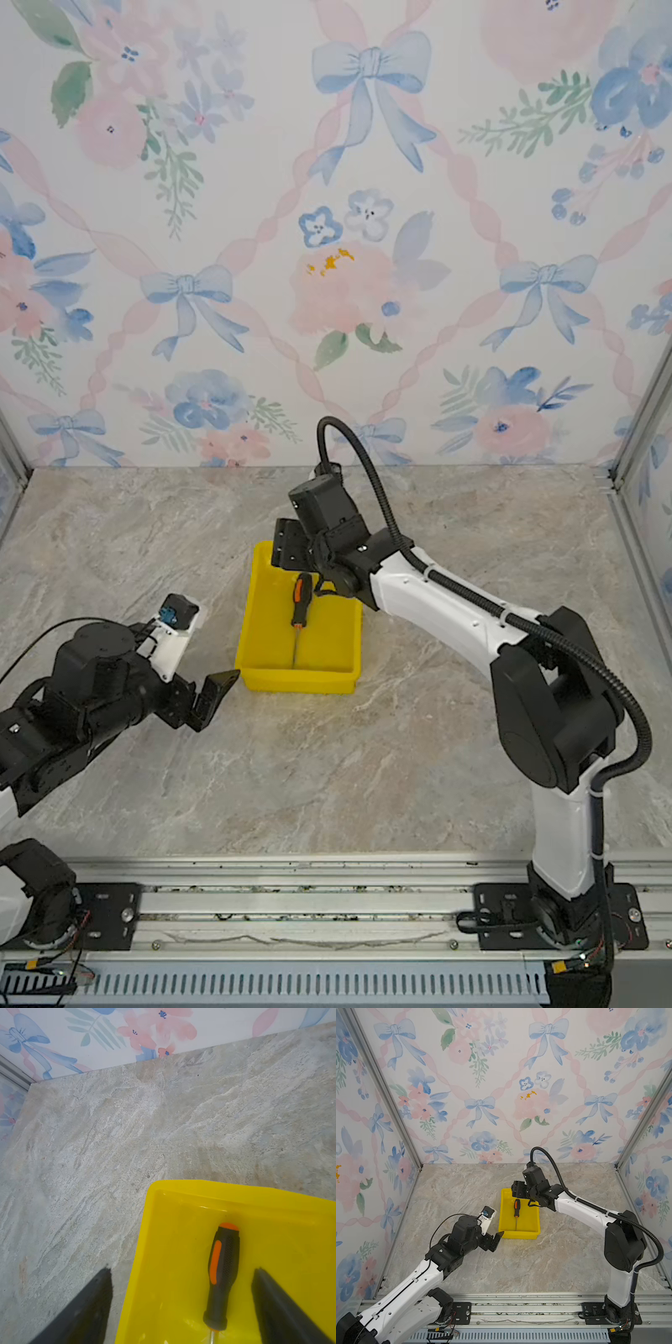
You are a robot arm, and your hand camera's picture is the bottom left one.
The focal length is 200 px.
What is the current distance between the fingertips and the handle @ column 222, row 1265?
about 123 millimeters
